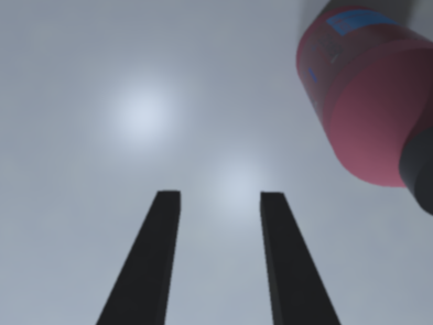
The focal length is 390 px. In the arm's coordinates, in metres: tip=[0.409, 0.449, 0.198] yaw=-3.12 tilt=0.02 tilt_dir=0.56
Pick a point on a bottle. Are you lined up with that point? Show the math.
Bottle: pixel (402, 111)
Spot straight below the gripper: (226, 53)
Offset right in the picture ≈ 0.064 m
Offset up in the picture ≈ 0.013 m, after correcting for the viewing angle (in raw pixels, the point is below the landing spot)
Picture right, in the arm's axes = (cos(yaw), sin(yaw)) = (cos(-3.12), sin(-3.12)) = (-1.000, -0.022)
Picture up, in the arm's axes = (-sin(yaw), cos(yaw)) = (0.022, -1.000)
Move = offset right * picture right + offset up * picture up = 0.064 * (-1.000, -0.022) + 0.013 * (0.022, -1.000) = (-0.064, -0.014) m
Goal = tip + move = (0.409, 0.449) + (-0.064, -0.014) = (0.345, 0.435) m
Length of the move = sqrt((-0.064)^2 + (-0.014)^2) = 0.066 m
Lined up (within 0.02 m)? 0.066 >= 0.02, so no
